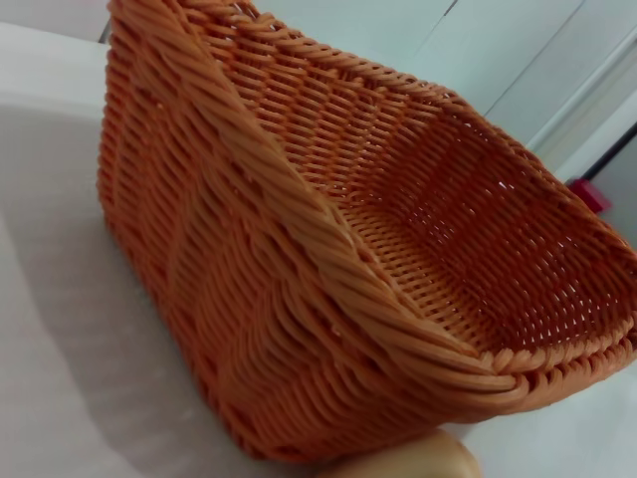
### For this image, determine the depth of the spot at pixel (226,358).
19.5 centimetres

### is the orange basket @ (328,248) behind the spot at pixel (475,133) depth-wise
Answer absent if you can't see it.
no

